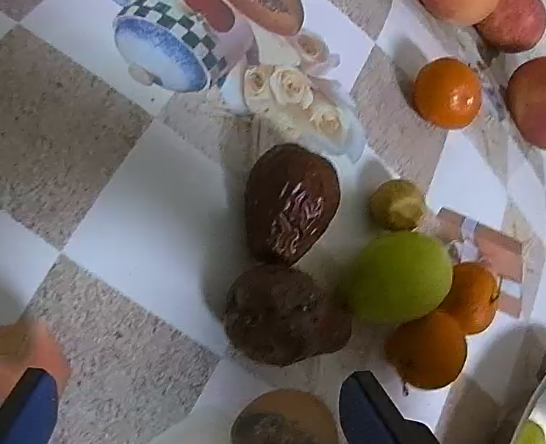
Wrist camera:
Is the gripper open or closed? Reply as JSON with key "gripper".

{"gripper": "open"}

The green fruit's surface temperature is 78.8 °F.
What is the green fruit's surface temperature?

78.8 °F

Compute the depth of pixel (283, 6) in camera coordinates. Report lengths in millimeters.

211

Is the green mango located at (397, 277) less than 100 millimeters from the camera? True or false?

false

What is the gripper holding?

Nothing that can be seen

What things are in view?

Two dark brown wrinkled items, a green fruit, several orange and reddish fruits, a small yellowish-brown item, a blue and white checkered ornament and cream flower decorations are on a checkered surface.

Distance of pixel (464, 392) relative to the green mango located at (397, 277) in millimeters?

116

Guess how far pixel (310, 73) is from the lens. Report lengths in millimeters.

210

